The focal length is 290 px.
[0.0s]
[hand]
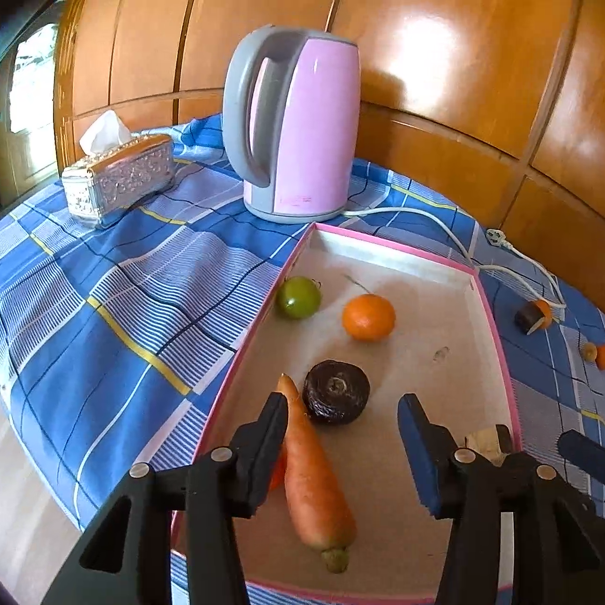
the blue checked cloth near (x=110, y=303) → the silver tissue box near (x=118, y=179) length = 21.7 cm
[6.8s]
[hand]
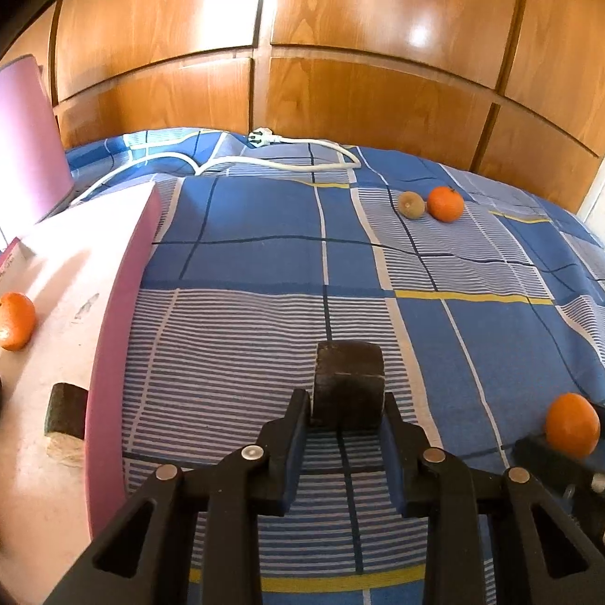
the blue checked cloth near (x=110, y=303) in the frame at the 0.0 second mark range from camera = 19.0 cm
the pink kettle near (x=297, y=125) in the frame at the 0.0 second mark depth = 24.2 cm
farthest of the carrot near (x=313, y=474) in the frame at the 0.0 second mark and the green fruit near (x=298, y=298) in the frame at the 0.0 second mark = the green fruit
